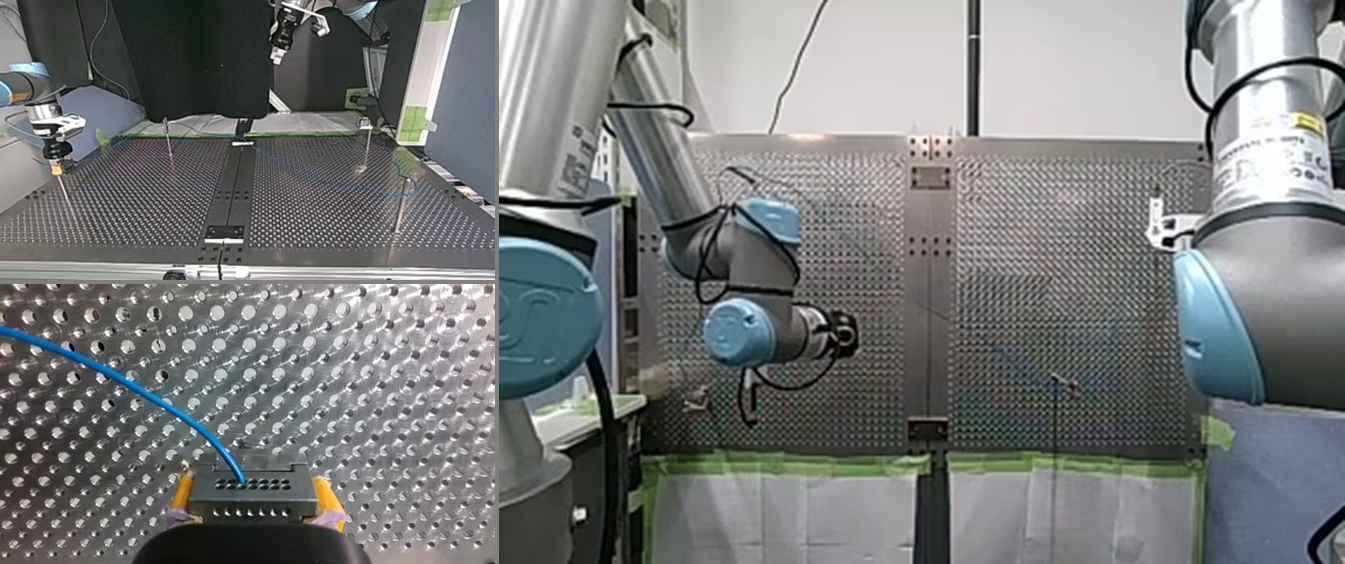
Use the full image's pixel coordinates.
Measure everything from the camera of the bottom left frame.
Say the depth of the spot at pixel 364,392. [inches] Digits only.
9.7
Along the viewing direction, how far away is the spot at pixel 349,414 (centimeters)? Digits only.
25.3
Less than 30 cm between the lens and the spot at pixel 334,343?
Yes.
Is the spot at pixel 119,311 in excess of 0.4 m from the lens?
No.
